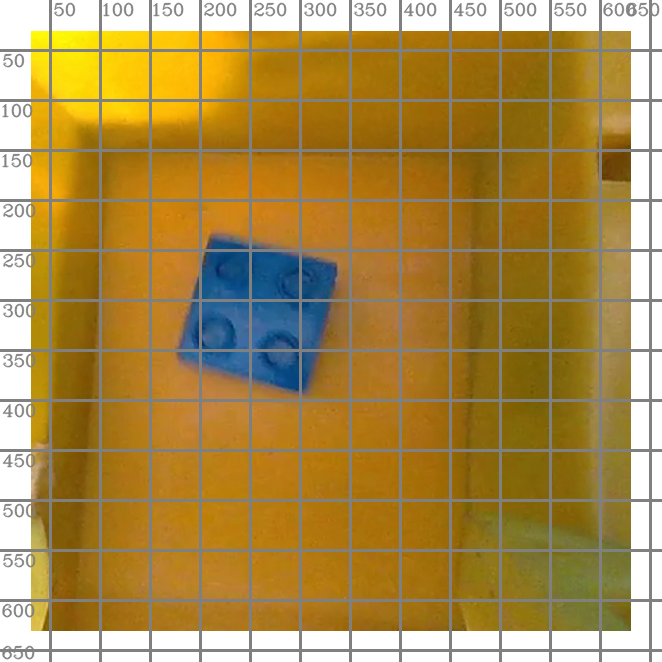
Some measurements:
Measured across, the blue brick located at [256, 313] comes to 31 mm.
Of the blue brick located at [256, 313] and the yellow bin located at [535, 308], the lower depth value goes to the yellow bin.
